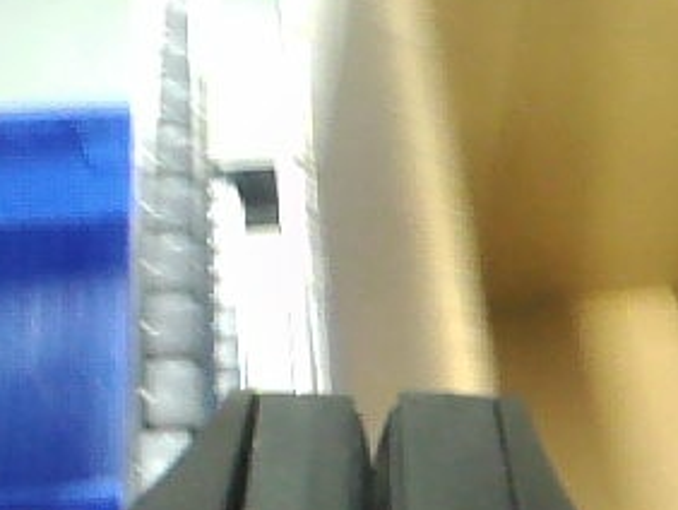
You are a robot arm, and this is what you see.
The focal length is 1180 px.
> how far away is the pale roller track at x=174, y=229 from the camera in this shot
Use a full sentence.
Looking through the camera, the pale roller track at x=174, y=229 is about 22.1 inches away.
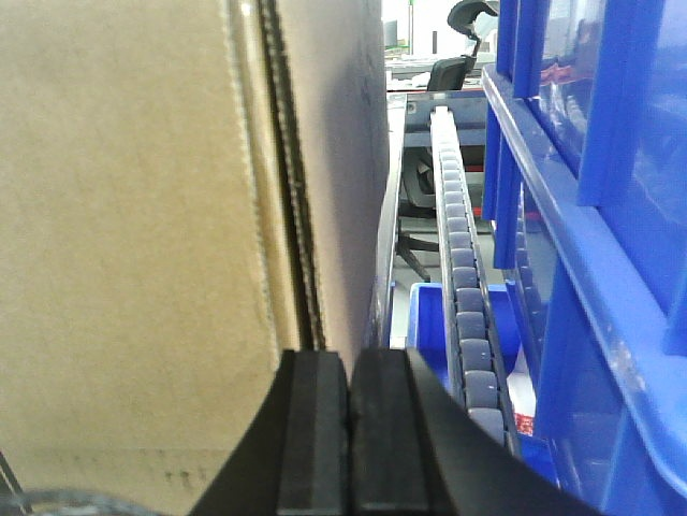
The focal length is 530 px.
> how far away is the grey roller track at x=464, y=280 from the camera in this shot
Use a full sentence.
Looking through the camera, the grey roller track at x=464, y=280 is about 20.7 inches away.
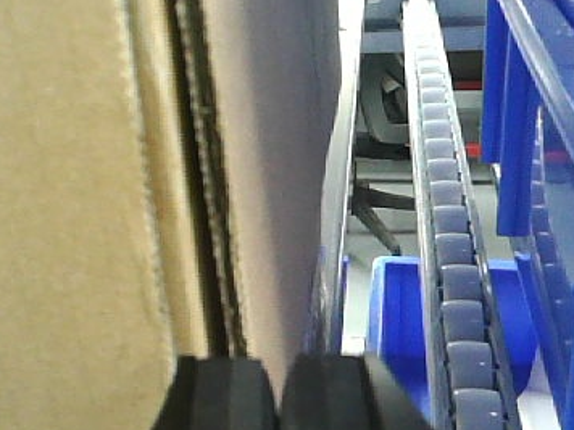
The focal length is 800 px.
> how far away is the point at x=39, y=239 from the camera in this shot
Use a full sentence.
Looking through the camera, the point at x=39, y=239 is about 6.0 inches away.
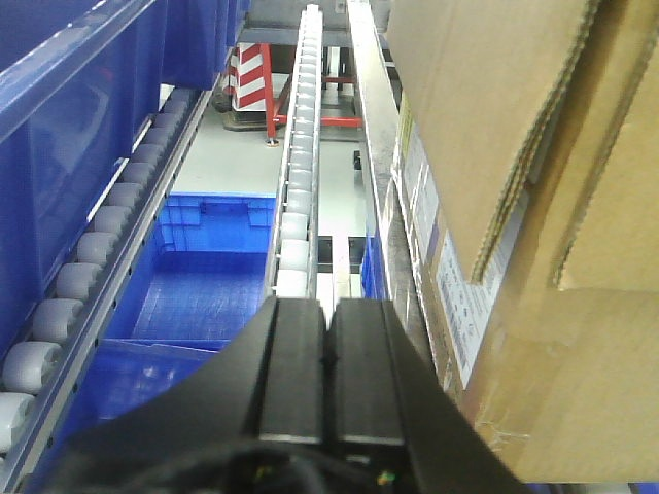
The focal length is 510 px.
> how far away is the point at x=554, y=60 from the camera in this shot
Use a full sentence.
Looking through the camera, the point at x=554, y=60 is about 5.8 inches away.
